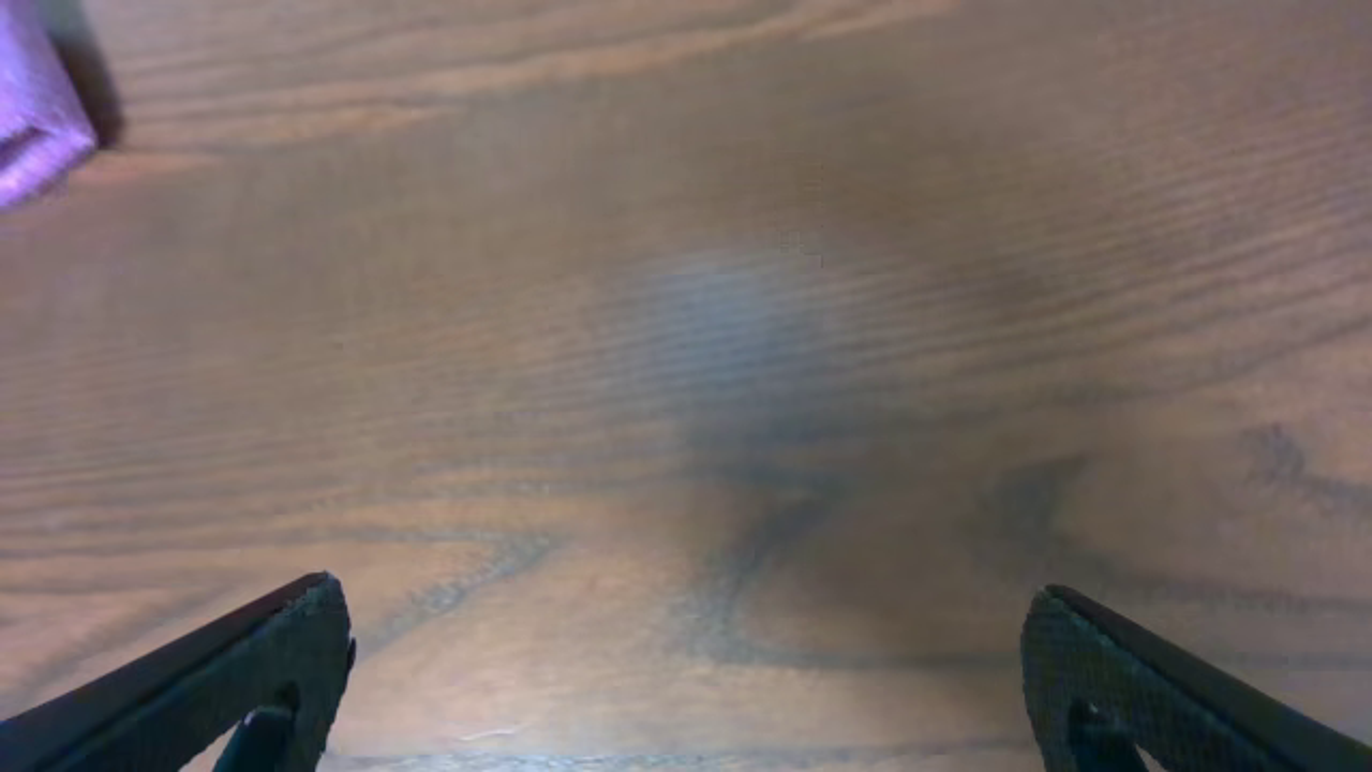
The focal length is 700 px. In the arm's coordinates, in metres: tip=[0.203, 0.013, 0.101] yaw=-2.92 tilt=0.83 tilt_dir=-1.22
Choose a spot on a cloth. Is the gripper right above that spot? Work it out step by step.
Cloth: pixel (46, 125)
Where the gripper would land: (737, 653)
Gap right in the image ≈ -0.281 m
Gap up in the image ≈ 0.204 m
Image right, in the arm's axes = (cos(yaw), sin(yaw)) = (cos(-2.92), sin(-2.92)) = (-0.976, -0.220)
Image up, in the arm's axes = (-sin(yaw), cos(yaw)) = (0.220, -0.976)
Move = gap right × image right + gap up × image up = -0.281 × (-0.976, -0.220) + 0.204 × (0.220, -0.976) = (0.319, -0.137) m
Target = tip + move = (0.203, 0.013) + (0.319, -0.137) = (0.522, -0.124) m
Distance to move = √(0.319² + (-0.137)²) = 0.347 m
Lined up (within 0.02 m)? 0.347 ≥ 0.02, so no
